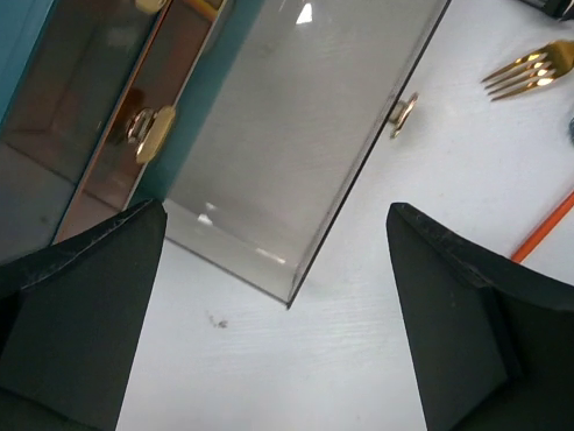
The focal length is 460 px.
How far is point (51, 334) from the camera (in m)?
0.081
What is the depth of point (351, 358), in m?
0.393
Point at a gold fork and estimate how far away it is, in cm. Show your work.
Position in the image: (538, 69)
Edges: (550, 44), (565, 74)
Apparent size = sqrt((565 - 550)**2 + (74 - 44)**2) = 34 px
Physical size ~ 2.6 cm
Depth = focal length * physical size / apparent size = 460 * 2.6 / 34 = 35.2 cm
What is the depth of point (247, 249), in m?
0.402
